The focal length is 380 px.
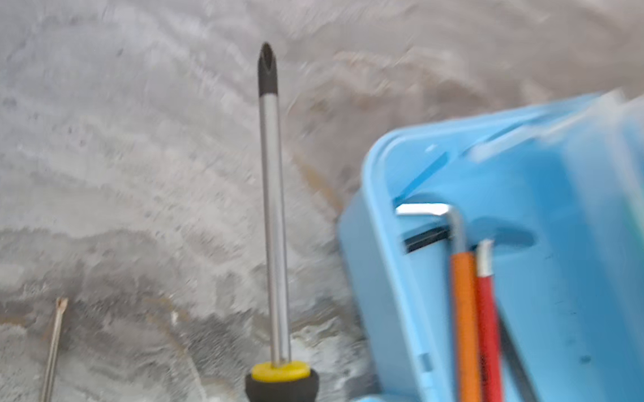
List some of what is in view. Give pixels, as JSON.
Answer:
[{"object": "black-and-yellow screwdriver", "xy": [275, 293]}]

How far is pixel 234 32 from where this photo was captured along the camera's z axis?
266mm

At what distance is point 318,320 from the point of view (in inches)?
8.46

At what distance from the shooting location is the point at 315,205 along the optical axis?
0.239 m

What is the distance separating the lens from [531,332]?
0.246m

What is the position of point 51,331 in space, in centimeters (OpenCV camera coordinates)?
(-14.0, 6.2, 17.7)

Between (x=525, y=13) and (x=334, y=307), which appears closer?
(x=334, y=307)

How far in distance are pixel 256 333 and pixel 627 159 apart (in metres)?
0.184

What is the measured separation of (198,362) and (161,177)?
102 mm

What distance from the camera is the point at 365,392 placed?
8.19 inches

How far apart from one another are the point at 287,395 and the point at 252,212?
15.5 cm

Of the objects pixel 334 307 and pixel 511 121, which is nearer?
pixel 511 121

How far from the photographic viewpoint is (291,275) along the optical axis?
0.721 feet

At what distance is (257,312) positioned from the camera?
0.207 metres

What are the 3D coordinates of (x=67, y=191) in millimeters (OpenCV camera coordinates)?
(-143, -5, 204)

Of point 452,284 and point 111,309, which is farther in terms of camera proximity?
point 452,284

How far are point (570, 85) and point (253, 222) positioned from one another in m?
0.266

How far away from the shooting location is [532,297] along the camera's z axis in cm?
25.5
